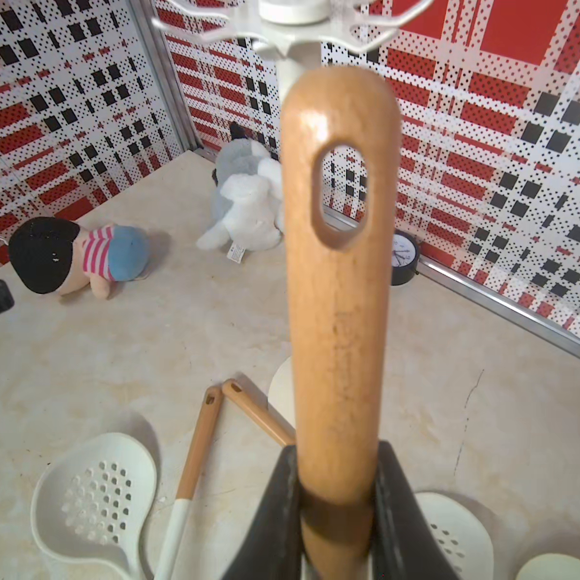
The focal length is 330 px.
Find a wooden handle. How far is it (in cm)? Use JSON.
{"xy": [341, 105], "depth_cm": 5.6}
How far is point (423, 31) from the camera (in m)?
0.391
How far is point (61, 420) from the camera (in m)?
0.424
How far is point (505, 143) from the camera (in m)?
0.422
